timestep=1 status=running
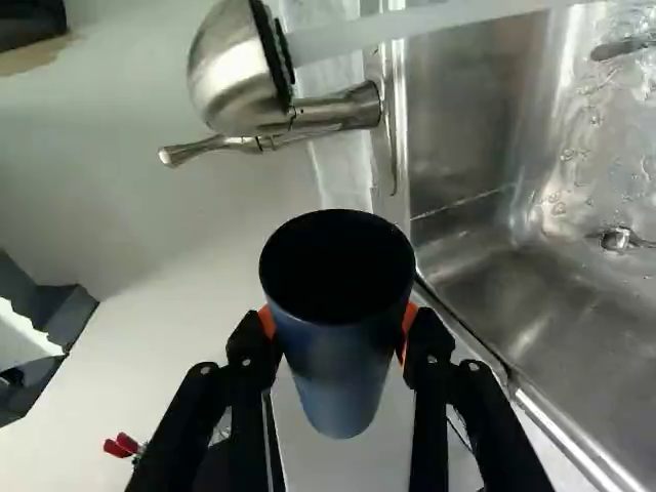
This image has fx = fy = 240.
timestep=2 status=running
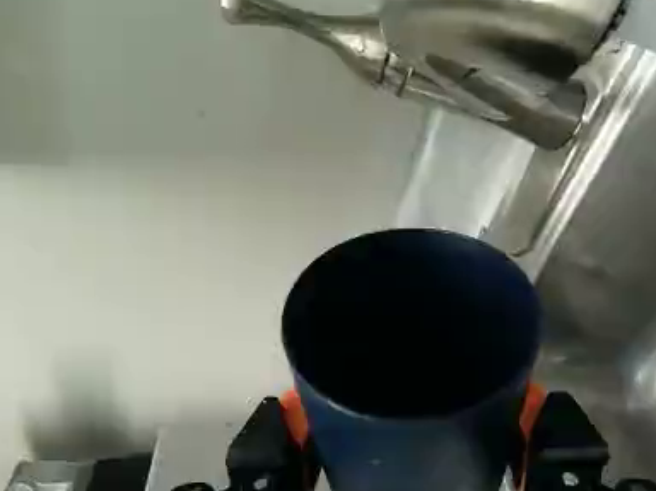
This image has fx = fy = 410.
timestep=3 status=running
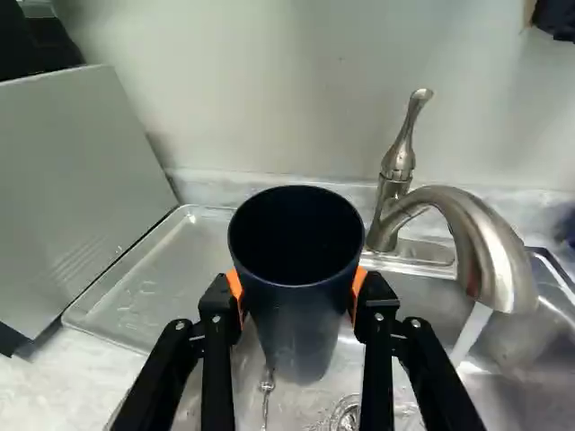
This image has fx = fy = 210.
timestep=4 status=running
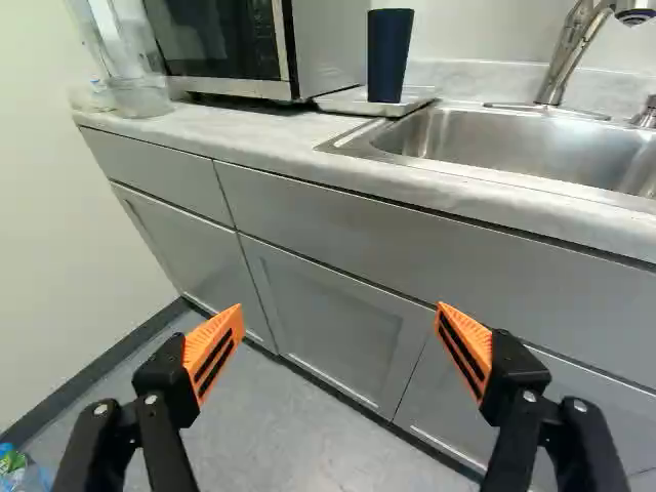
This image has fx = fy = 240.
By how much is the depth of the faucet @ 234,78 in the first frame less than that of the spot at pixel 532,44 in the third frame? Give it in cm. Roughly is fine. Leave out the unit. 17
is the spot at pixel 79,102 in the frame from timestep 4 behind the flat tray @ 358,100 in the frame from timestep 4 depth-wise Yes.
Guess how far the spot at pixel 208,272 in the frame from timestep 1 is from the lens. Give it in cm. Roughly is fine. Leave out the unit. 47
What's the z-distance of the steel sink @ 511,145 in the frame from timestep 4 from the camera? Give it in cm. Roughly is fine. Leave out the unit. 59
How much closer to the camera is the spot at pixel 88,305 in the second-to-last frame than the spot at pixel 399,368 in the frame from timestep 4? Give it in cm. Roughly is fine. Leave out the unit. 21
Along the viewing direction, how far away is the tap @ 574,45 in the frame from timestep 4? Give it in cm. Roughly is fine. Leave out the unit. 45
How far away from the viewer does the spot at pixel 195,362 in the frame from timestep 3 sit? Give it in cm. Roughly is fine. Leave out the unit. 12
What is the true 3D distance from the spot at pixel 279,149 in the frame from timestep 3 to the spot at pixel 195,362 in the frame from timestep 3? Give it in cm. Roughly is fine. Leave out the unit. 42
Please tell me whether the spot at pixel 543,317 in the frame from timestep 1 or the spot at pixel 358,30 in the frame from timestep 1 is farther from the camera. spot at pixel 543,317 in the frame from timestep 1
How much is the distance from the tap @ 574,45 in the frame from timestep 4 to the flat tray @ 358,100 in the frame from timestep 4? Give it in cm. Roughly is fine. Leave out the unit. 42
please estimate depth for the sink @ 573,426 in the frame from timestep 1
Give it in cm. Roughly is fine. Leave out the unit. 23
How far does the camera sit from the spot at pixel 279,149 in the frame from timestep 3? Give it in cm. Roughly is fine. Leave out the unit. 46
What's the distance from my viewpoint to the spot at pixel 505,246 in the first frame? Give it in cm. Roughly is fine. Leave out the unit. 41
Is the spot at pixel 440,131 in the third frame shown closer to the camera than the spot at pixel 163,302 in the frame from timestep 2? Yes.
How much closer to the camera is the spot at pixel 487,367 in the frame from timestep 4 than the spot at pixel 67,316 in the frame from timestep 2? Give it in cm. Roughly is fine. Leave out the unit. 42
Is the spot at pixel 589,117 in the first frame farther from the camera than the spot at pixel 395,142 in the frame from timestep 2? No.
